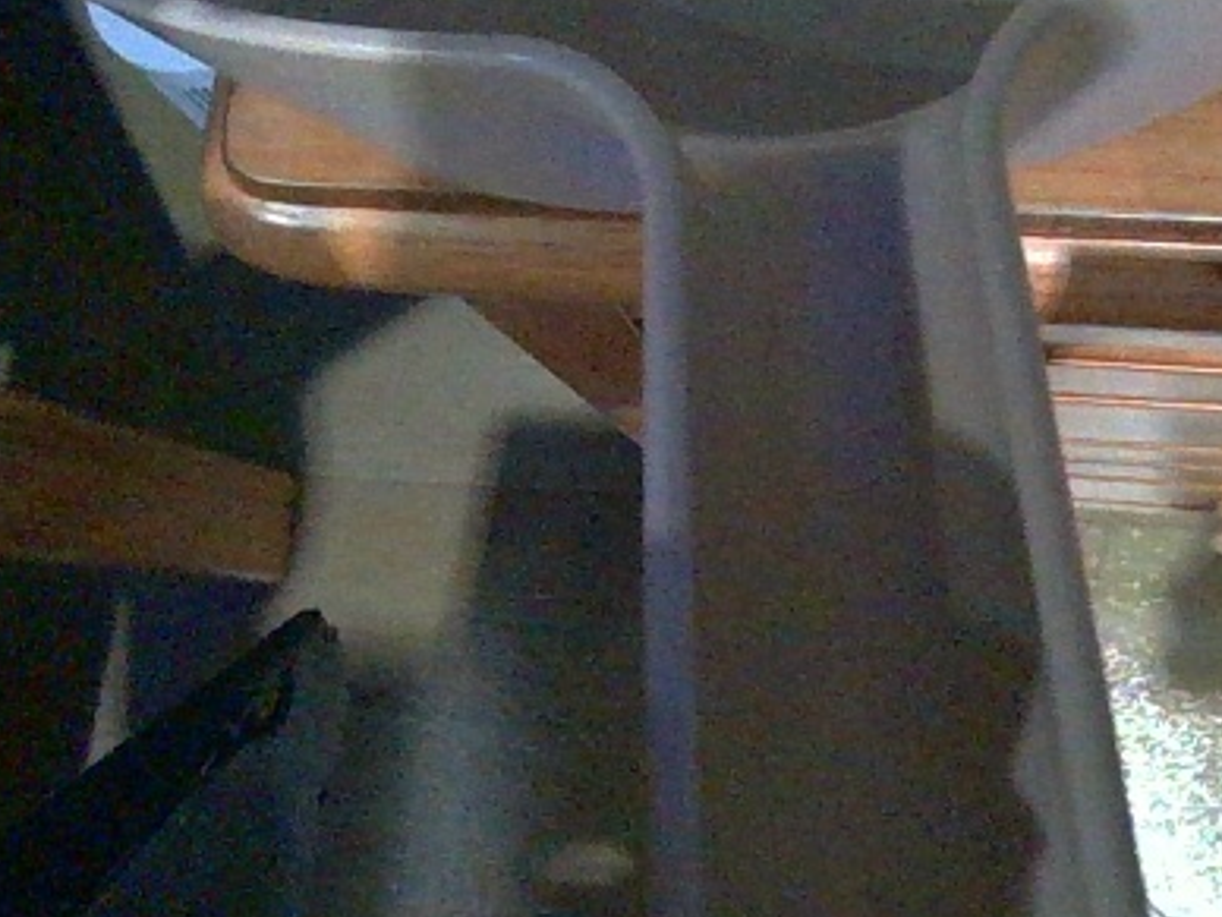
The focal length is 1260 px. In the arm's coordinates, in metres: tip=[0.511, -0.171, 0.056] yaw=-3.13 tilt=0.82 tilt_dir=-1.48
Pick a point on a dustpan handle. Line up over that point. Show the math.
Dustpan handle: at (829, 420)
Spot straight below the gripper: (839, 667)
Gap right in the image ≈ -0.001 m
Gap up in the image ≈ 0.018 m
Image right, in the arm's axes = (cos(yaw), sin(yaw)) = (cos(-3.13), sin(-3.13)) = (-1.000, -0.012)
Image up, in the arm's axes = (-sin(yaw), cos(yaw)) = (0.012, -1.000)
Move = gap right * image right + gap up * image up = -0.001 * (-1.000, -0.012) + 0.018 * (0.012, -1.000) = (0.001, -0.018) m
Target = tip + move = (0.511, -0.171) + (0.001, -0.018) = (0.512, -0.189) m
Distance to move = sqrt(0.001^2 + (-0.018)^2) = 0.018 m
Lined up before moving (within 0.02 m)? 0.018 < 0.02, so yes
